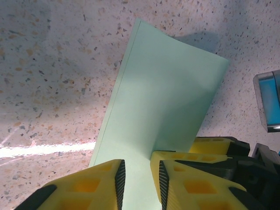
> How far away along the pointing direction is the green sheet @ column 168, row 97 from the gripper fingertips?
6.3 centimetres
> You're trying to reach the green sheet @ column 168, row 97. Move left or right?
Right
